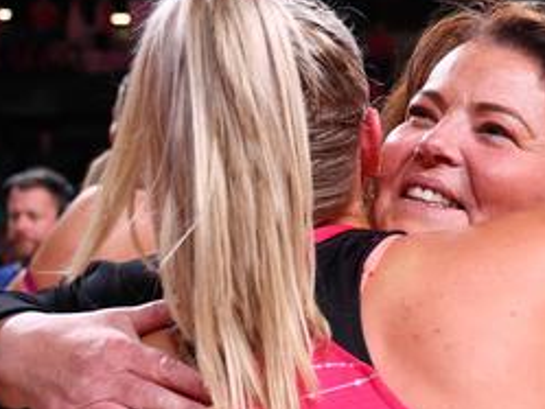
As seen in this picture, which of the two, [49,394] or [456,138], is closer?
[49,394]

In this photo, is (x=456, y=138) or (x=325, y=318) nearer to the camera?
(x=325, y=318)

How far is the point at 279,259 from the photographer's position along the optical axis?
1267 mm

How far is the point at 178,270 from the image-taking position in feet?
4.29

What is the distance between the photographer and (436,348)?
126cm

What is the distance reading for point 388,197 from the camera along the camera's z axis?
69.5 inches

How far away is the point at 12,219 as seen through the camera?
18.3ft

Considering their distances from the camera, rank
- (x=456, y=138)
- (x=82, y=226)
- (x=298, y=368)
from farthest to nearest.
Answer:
(x=82, y=226) → (x=456, y=138) → (x=298, y=368)

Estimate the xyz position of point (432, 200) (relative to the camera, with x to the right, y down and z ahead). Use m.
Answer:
(0.17, -0.01, 1.70)

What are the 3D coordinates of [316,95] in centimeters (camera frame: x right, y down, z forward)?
(4, -9, 137)

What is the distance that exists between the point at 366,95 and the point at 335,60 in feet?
0.19

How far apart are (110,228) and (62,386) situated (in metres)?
0.18

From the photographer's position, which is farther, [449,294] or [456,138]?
[456,138]

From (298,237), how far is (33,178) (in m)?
4.49

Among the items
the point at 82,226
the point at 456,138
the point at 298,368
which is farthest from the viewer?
the point at 82,226

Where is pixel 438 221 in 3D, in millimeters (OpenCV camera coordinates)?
(179, 19, 1692)

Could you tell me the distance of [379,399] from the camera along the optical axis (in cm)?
126

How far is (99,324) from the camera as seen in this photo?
4.64 ft

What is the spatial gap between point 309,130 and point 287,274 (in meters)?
0.17

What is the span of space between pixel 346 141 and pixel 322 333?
0.68 ft

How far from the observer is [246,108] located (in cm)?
128

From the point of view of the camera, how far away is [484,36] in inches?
68.9

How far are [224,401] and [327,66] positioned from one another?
1.03 ft
